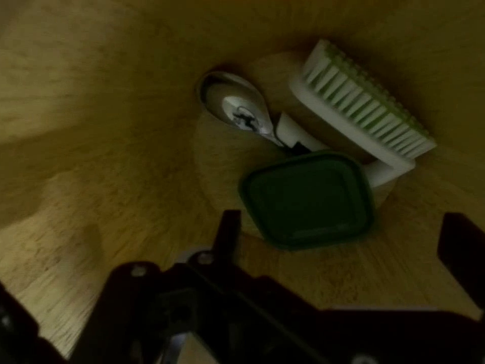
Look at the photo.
How wide is the green lid where the fingers would close on it?
=> 8.8 cm.
The white-green brush at (360,108) is how far from the brown bowl at (86,152)?
=> 15.3 cm.
Based on this photo, what's the distance between the spoon at (239,103) and the green lid at (309,202)?
=> 9.0 cm.
farther from camera: the green lid or the white-green brush?
=> The green lid.
the spoon or the brown bowl nearer to camera
=> The brown bowl.
